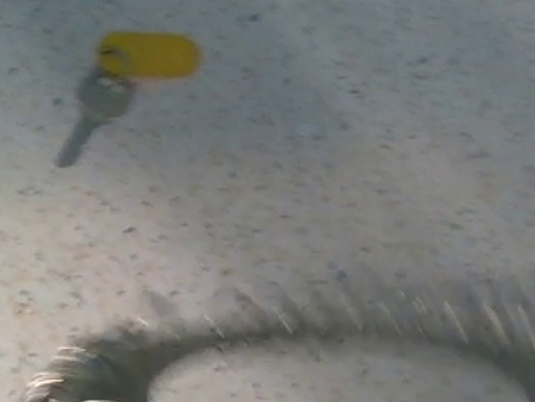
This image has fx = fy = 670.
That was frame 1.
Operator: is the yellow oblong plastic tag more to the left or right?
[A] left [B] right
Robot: A
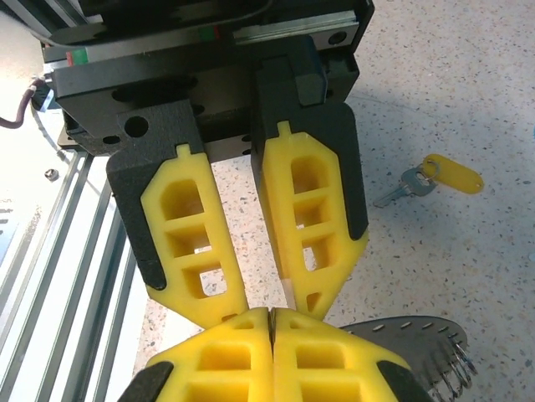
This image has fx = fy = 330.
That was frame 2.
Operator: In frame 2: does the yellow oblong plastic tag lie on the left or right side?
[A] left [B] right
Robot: B
